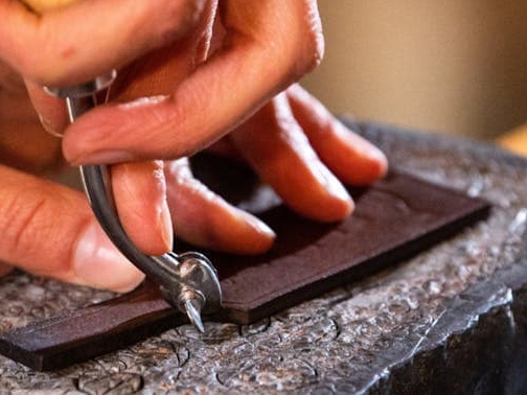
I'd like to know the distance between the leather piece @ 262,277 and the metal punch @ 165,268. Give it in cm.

3.1

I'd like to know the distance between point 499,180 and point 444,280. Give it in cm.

7.4

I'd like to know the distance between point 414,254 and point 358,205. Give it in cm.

3.0

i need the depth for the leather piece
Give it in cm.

43.4

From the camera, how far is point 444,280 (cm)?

44.1

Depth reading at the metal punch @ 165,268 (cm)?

41.6

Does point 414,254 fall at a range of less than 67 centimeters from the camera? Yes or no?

Yes

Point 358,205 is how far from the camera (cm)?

47.7

